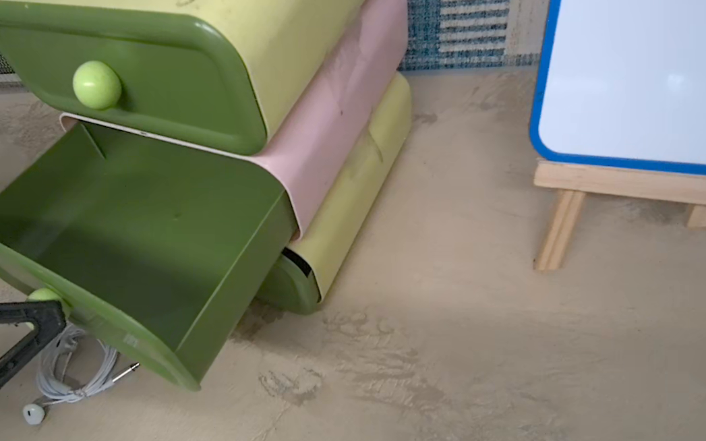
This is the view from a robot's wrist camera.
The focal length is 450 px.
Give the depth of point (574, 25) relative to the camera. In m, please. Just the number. 0.277
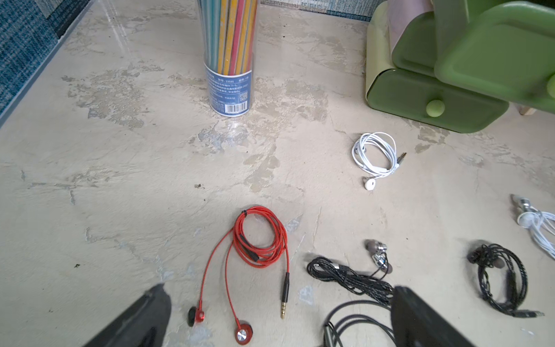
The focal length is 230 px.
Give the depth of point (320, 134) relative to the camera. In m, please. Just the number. 0.347
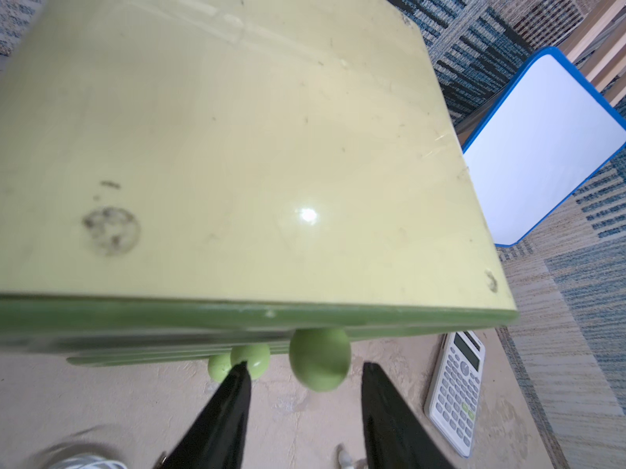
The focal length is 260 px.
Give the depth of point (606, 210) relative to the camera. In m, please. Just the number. 0.433
